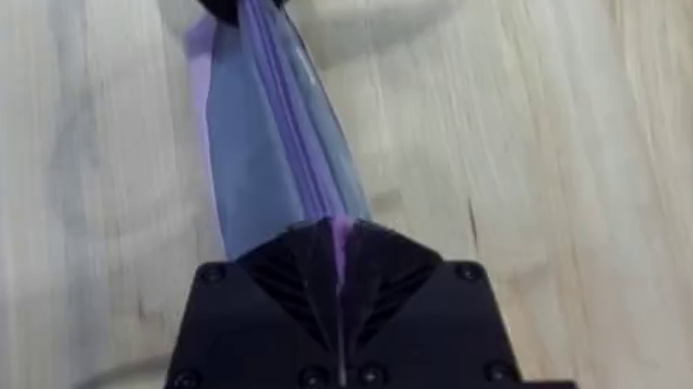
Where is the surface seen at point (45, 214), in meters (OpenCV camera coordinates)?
(-0.177, 0.012, 0.299)

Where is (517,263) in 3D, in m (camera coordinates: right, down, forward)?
(0.111, 0.045, 0.336)

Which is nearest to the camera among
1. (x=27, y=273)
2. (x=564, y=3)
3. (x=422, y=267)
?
(x=422, y=267)

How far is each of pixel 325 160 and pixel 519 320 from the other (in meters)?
0.199

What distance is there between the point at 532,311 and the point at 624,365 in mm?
70

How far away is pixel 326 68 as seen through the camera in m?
0.343

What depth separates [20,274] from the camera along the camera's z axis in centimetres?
29.1

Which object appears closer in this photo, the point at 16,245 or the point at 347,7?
the point at 16,245

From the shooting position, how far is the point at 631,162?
36.3cm

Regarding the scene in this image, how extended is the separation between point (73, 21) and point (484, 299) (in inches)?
12.27

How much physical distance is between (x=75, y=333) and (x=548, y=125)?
0.328 meters

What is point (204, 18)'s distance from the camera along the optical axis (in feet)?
1.105

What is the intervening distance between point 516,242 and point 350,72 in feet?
0.514

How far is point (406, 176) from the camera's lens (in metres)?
0.337

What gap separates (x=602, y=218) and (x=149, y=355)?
0.989 ft

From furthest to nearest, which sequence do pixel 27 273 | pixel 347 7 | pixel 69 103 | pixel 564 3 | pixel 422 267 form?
pixel 564 3 → pixel 347 7 → pixel 69 103 → pixel 27 273 → pixel 422 267

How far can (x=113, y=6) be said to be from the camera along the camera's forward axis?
330mm

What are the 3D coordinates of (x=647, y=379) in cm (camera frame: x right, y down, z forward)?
(19.3, 12.0, 33.4)

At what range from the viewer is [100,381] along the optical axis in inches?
11.26

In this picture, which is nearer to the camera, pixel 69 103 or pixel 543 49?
pixel 69 103

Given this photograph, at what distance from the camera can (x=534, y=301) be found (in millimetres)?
333

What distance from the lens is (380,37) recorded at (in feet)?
1.157

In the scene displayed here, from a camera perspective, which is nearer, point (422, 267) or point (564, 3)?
point (422, 267)
